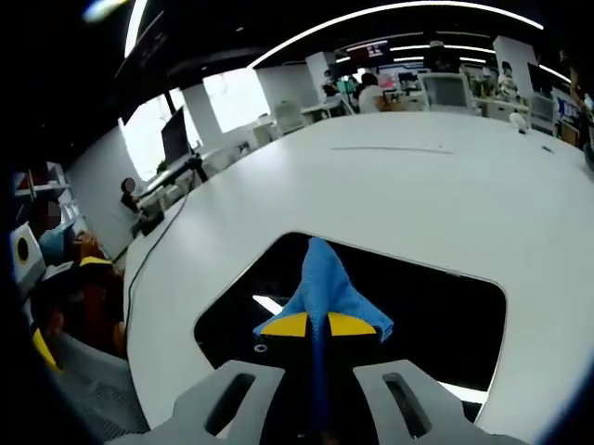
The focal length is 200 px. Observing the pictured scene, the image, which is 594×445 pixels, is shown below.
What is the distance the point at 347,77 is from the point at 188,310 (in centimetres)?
427.2

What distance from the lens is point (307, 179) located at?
347mm

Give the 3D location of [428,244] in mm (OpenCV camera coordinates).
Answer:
(108, 16, 154)

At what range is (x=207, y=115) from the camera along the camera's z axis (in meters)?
3.863

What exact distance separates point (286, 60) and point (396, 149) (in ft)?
21.769

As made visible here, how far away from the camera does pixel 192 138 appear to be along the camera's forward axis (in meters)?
3.797

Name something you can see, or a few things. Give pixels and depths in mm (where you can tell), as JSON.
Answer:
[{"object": "mirror", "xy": [436, 315]}, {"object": "cloth", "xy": [325, 283], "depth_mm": 121}]

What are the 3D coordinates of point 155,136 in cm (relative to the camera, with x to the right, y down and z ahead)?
(-353.2, -207.6, 310.3)

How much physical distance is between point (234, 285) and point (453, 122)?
75.0 centimetres

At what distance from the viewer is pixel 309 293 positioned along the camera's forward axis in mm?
116

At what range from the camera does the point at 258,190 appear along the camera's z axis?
1.247 ft

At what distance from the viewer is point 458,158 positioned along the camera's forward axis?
260 millimetres

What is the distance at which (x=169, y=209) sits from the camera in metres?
0.564

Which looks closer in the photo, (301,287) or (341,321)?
(341,321)

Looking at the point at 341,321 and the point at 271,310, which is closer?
the point at 341,321

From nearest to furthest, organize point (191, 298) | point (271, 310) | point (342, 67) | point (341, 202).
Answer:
point (271, 310), point (191, 298), point (341, 202), point (342, 67)

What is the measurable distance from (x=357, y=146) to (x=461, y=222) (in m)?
0.332

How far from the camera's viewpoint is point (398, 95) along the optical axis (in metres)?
1.742
